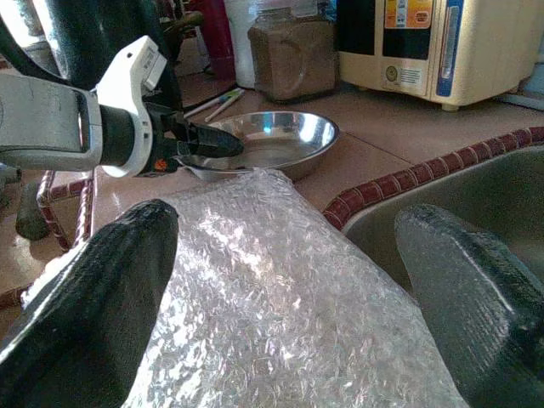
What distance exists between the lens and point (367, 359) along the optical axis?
12.0cm

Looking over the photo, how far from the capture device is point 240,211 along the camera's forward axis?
0.683 ft

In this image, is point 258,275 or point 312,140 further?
point 312,140

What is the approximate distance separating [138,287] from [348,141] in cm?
34.1

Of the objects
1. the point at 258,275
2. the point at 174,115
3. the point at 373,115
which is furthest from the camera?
the point at 373,115

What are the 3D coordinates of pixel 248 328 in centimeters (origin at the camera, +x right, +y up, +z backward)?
(-0.9, -5.4, -13.9)

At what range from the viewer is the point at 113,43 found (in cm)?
43.8

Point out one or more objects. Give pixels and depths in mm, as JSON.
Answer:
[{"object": "bowl", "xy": [280, 133], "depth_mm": 400}, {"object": "wrap", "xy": [280, 306], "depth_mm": 145}]

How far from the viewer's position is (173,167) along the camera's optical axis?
299mm

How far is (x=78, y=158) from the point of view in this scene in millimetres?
226

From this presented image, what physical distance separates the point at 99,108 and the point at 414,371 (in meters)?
0.25

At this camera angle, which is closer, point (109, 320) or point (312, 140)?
point (109, 320)

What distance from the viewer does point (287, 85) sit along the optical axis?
0.51 m

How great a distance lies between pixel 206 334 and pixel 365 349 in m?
0.06

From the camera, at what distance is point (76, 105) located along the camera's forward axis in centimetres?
22.8

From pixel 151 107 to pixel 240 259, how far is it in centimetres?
17.7

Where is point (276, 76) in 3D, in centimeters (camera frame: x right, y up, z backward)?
(0.8, 18.3, -50.5)

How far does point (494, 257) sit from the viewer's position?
0.07 m
